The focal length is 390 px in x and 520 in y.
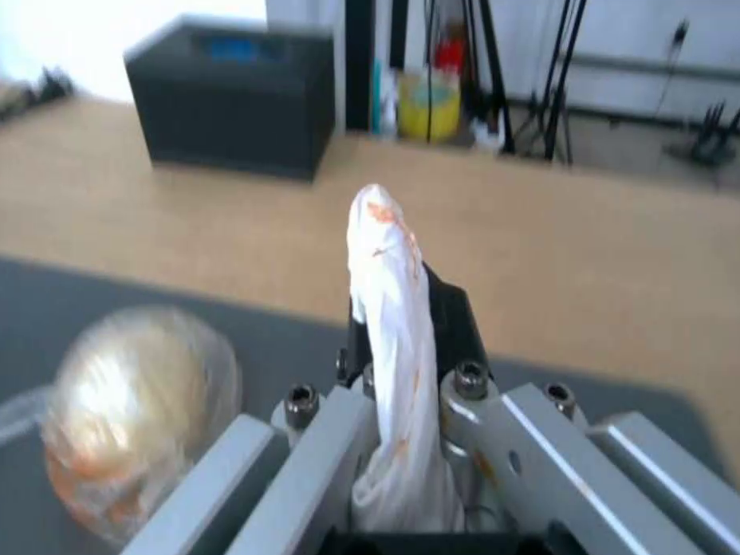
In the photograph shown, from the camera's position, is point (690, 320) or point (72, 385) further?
point (690, 320)

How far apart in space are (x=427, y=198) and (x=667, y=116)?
2815 mm

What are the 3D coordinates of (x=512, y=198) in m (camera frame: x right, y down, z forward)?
(0.162, -0.068, 0.446)

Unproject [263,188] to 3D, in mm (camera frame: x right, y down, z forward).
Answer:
(-121, -76, 439)

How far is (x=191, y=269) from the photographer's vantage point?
0.356 metres

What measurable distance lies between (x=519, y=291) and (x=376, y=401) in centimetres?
29.3

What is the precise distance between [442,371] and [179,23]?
52.4 centimetres

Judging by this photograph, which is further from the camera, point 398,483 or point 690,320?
point 690,320

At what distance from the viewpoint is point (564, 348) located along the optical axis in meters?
0.313

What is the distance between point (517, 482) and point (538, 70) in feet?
9.372

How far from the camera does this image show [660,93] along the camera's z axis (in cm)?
241.2

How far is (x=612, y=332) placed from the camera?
32.6 centimetres

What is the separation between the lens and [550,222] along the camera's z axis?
420 mm

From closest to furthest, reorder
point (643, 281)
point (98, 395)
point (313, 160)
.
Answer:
point (98, 395)
point (643, 281)
point (313, 160)

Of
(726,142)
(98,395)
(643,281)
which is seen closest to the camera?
(98,395)

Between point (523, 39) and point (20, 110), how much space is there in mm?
2598

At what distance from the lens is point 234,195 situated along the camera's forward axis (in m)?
0.429

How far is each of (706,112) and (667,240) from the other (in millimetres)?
2772

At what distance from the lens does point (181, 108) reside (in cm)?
41.9

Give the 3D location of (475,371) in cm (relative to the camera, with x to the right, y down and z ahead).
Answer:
(2.7, 1.8, 10.0)

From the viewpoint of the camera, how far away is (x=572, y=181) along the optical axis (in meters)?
0.472

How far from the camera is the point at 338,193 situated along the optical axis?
437 mm

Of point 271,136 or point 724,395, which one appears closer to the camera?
point 724,395
